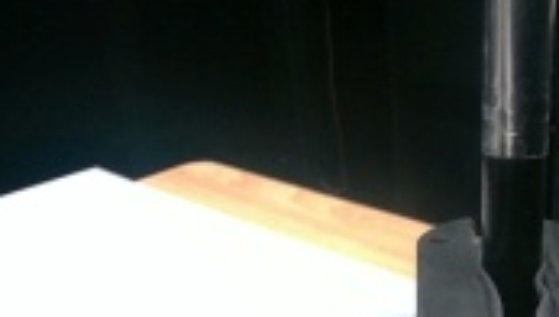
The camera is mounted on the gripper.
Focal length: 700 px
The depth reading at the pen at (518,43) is 0.08 m.
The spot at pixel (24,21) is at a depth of 1.26 m.
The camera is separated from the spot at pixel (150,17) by 1.40 m.
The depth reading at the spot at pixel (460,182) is 1.56 m.
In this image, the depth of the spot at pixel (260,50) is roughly 1.55 m.
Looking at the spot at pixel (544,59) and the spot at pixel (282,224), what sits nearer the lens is the spot at pixel (544,59).
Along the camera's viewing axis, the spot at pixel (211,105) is 1.50 m out.
